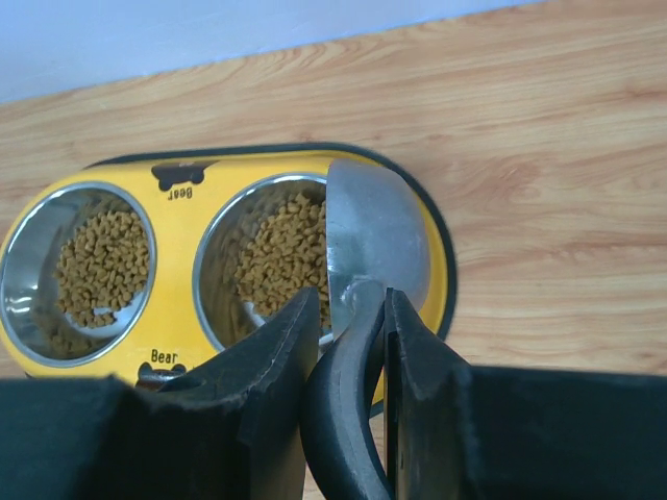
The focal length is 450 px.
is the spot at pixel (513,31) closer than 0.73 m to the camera yes
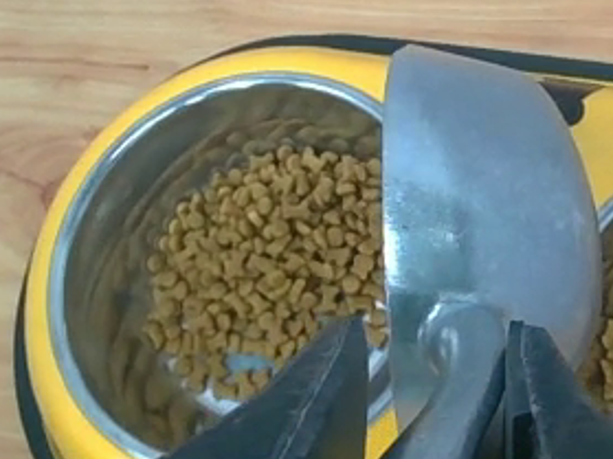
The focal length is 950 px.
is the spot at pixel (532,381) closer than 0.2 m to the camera yes
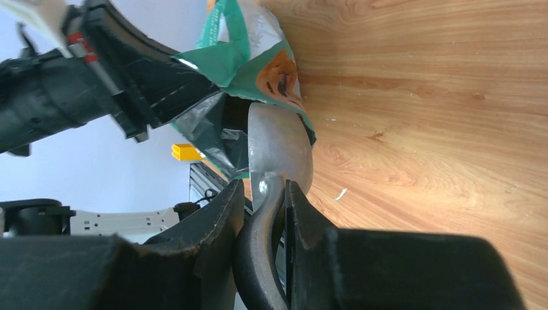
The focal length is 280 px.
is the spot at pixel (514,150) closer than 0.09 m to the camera no
